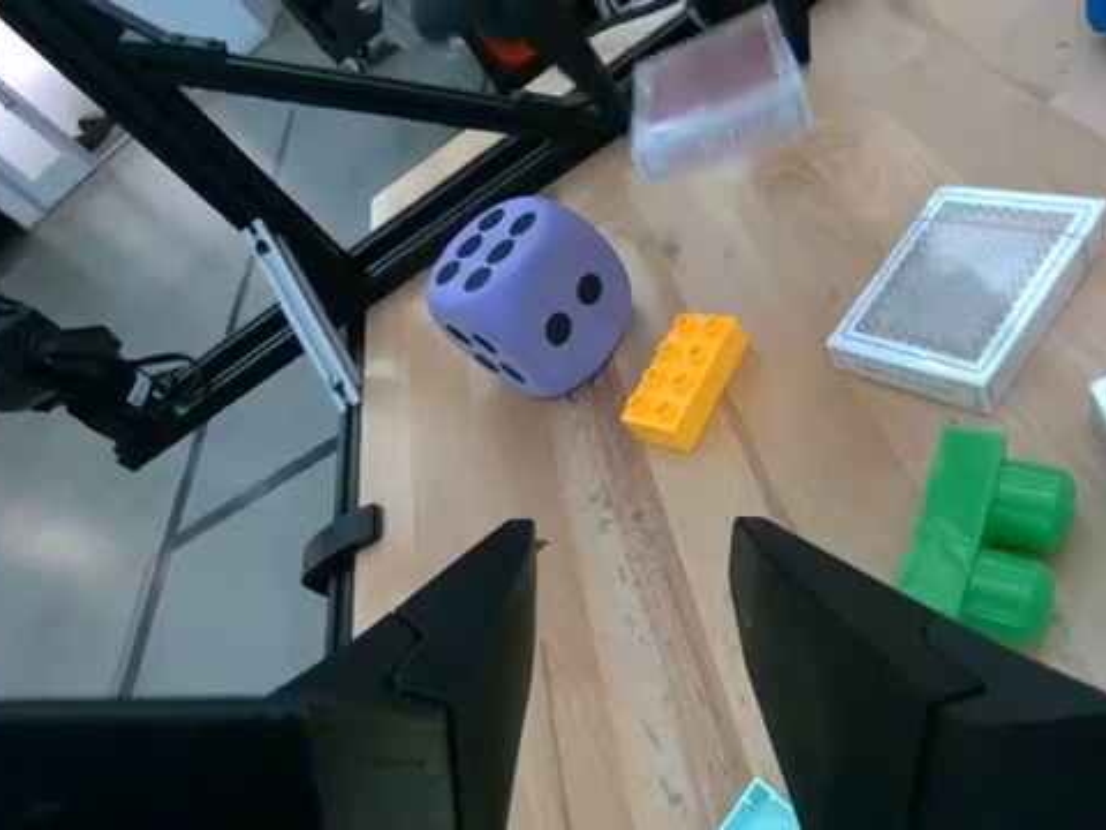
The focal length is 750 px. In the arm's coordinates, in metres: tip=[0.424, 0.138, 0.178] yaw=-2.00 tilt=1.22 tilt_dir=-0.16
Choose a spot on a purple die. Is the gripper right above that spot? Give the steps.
Purple die: at (528, 291)
Where the gripper would land: below the picture
Offset right in the picture ≈ -0.095 m
Offset up in the picture ≈ 0.235 m
Picture right, in the arm's axes = (cos(yaw), sin(yaw)) = (cos(-2.00), sin(-2.00)) = (-0.416, -0.909)
Picture up, in the arm's axes = (-sin(yaw), cos(yaw)) = (0.909, -0.416)
Move = offset right × picture right + offset up × picture up = -0.095 × (-0.416, -0.909) + 0.235 × (0.909, -0.416) = (0.253, -0.011) m
Goal = tip + move = (0.424, 0.138) + (0.253, -0.011) = (0.677, 0.127) m
Distance to move = √(0.253² + (-0.011)²) = 0.253 m
Lined up (within 0.02 m)? 0.253 ≥ 0.02, so no
